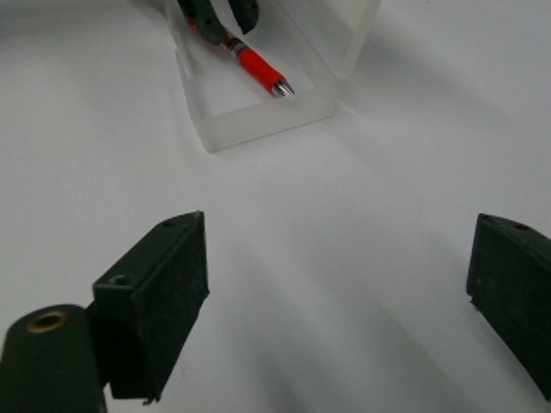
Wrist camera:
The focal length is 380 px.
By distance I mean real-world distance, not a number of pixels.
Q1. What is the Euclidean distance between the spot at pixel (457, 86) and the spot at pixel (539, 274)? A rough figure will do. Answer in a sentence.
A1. A straight line from the spot at pixel (457, 86) to the spot at pixel (539, 274) would be 15 centimetres long.

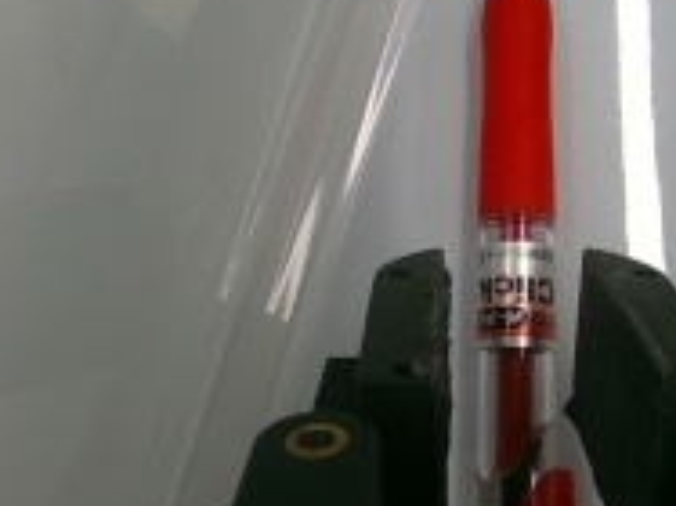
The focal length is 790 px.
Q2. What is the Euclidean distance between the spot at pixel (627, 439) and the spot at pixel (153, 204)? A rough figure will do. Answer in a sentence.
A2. A straight line from the spot at pixel (627, 439) to the spot at pixel (153, 204) would be 9 centimetres long.

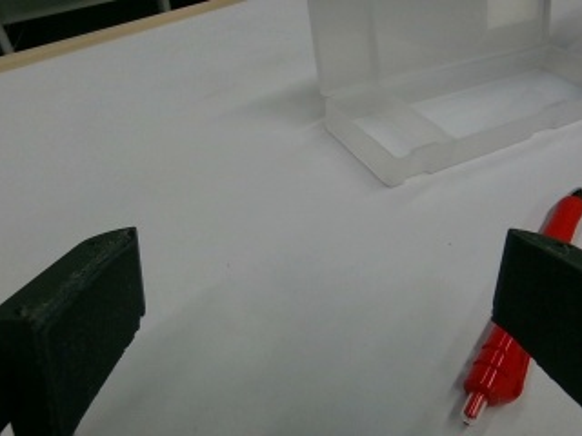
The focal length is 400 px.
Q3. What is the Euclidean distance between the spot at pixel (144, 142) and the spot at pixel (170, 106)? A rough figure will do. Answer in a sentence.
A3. A straight line from the spot at pixel (144, 142) to the spot at pixel (170, 106) would be 5 centimetres long.

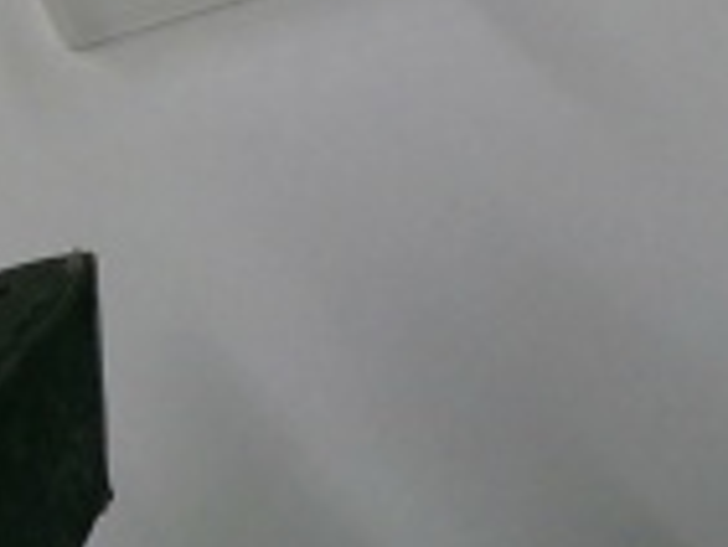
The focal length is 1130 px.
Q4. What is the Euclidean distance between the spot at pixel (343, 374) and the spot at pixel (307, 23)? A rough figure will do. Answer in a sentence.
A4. A straight line from the spot at pixel (343, 374) to the spot at pixel (307, 23) would be 6 centimetres long.

